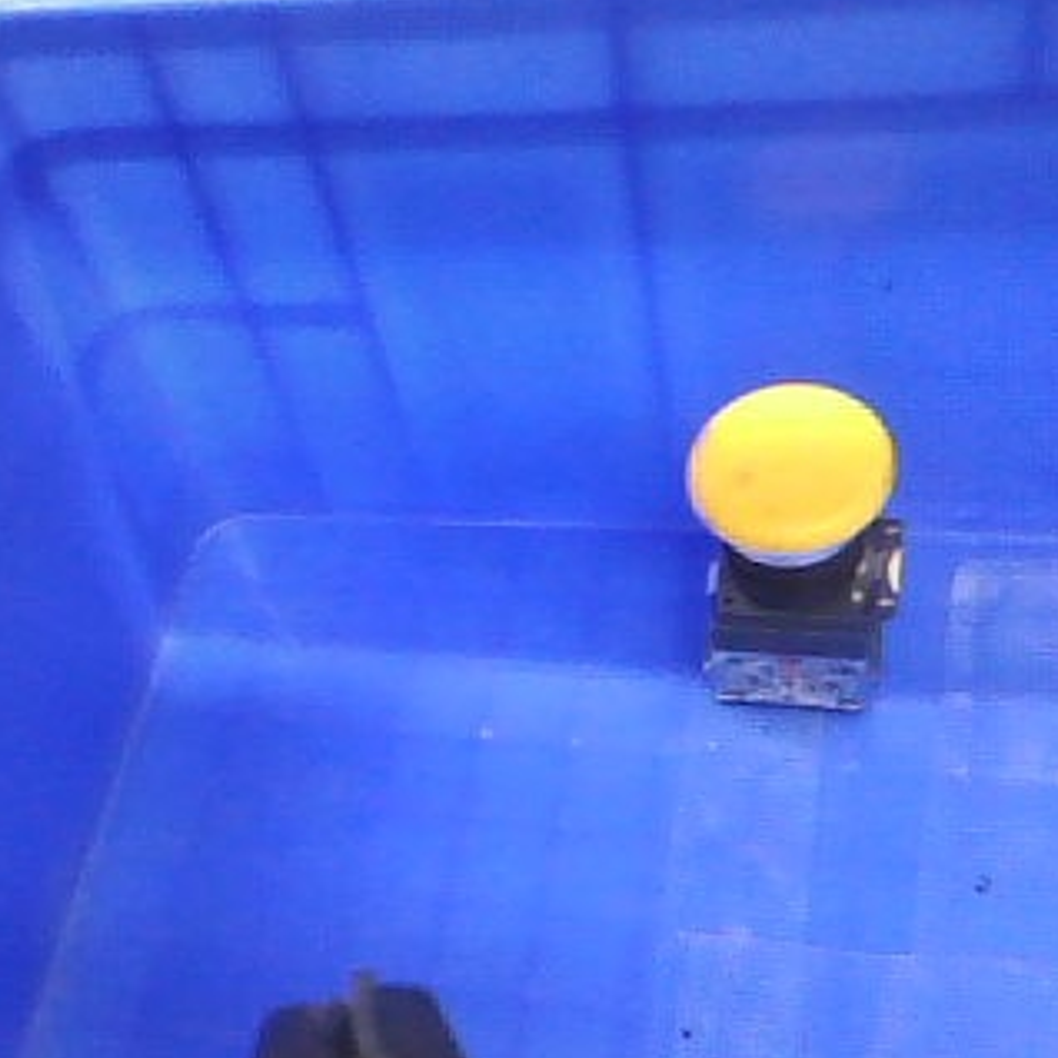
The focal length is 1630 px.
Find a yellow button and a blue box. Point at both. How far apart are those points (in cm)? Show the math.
Yellow button: pixel (793, 464), depth ≈ 30.3 cm
Blue box: pixel (128, 613), depth ≈ 39.6 cm
Gap across the image ≈ 13.8 cm
Depth gap = 39.6 - 30.3 = 9.3 cm
Total distance = √(gap across the image² + depth gap²) = √(13.8² + 9.3²) = 16.6 cm
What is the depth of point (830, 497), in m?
0.299
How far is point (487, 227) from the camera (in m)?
0.321
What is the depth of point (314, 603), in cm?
40.6
